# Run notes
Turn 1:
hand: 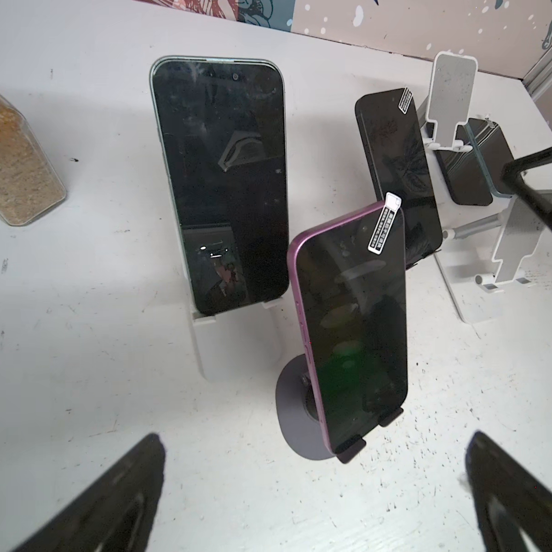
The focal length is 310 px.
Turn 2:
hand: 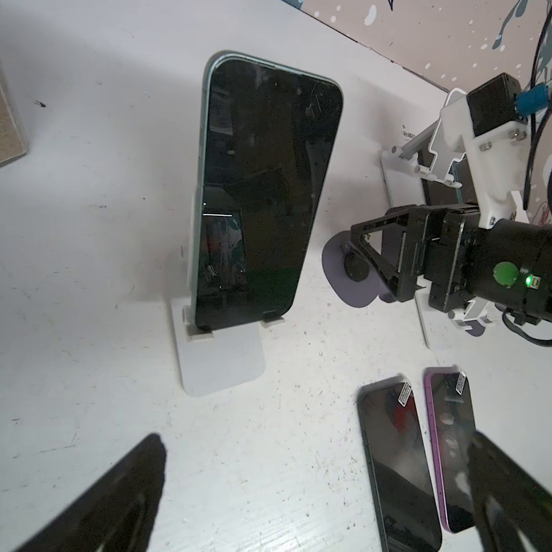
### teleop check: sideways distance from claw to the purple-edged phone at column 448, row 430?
15.6cm right

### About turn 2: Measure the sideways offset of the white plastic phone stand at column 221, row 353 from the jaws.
7.0cm left

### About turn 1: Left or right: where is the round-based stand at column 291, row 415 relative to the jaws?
left

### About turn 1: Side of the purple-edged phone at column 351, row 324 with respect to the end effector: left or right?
right

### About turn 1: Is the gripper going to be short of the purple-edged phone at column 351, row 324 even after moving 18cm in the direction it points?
no

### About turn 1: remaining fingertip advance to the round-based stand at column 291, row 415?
about 12.2cm

